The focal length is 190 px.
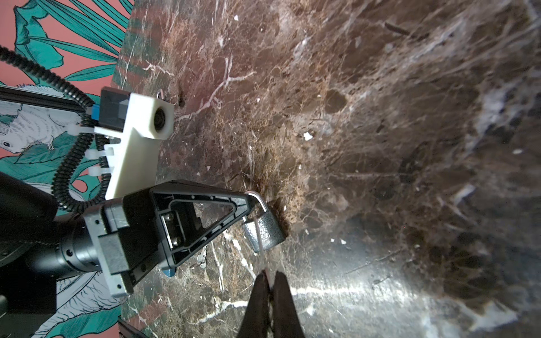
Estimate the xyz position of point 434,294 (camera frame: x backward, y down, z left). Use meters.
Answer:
(-0.104, 0.061, -0.091)

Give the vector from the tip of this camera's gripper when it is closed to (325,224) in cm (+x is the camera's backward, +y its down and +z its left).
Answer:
(-5.0, -1.5, -4.5)

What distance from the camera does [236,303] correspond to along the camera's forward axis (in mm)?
219

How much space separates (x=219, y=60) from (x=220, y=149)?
10.1 centimetres

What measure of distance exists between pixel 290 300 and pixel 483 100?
0.125 metres

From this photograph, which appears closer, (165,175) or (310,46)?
(310,46)

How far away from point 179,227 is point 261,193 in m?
0.079

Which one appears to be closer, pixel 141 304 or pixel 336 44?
pixel 336 44

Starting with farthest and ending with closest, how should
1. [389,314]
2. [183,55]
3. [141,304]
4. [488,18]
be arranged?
[141,304] > [183,55] > [389,314] > [488,18]

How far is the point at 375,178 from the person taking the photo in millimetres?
122

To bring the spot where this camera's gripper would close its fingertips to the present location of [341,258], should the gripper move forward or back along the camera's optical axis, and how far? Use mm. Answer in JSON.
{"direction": "forward", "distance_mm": 43}

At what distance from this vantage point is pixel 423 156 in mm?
106

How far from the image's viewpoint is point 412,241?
11.0 cm

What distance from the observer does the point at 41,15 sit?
461 mm

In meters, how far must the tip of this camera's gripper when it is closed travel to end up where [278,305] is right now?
0.027

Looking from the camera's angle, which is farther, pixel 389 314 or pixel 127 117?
pixel 127 117

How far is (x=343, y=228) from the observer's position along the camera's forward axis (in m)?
0.136

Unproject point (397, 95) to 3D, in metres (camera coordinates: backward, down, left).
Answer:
(-0.113, -0.045, -0.077)

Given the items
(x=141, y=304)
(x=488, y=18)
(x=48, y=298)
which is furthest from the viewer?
(x=141, y=304)

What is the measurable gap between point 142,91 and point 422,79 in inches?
19.80

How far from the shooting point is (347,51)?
0.131 meters

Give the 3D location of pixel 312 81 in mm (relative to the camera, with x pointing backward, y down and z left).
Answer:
(-149, -69, -35)

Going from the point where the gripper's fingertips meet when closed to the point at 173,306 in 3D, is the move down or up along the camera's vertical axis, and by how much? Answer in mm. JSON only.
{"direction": "down", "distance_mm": 168}

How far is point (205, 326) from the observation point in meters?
0.265

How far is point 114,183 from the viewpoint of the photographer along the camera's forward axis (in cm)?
15.3

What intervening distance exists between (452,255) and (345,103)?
0.102m
